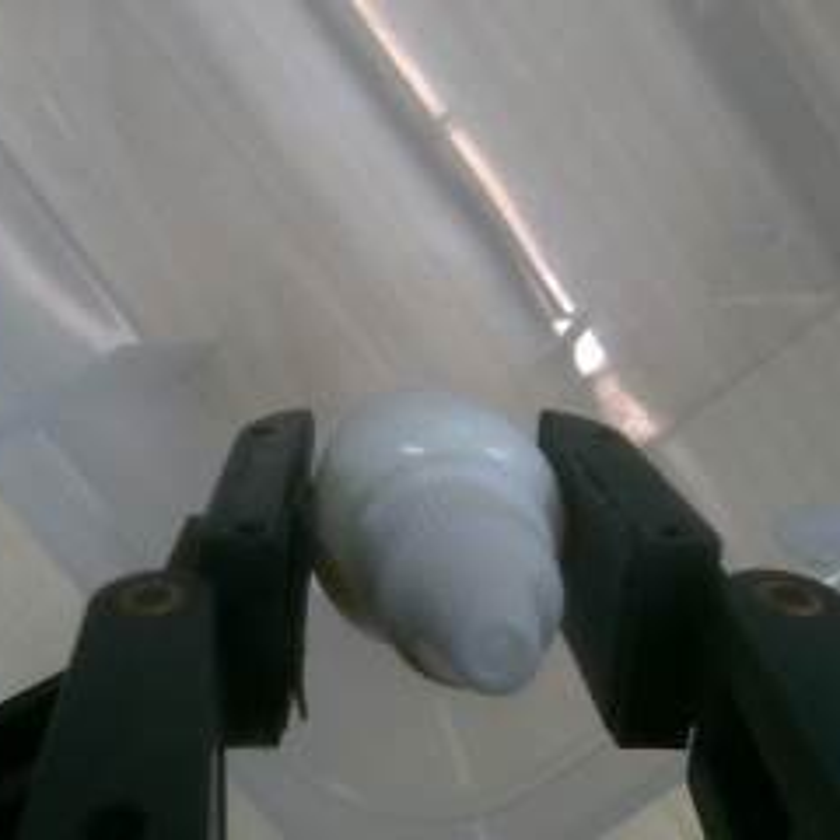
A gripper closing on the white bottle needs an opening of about 2.8 cm.
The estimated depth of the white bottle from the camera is 7.7 cm.
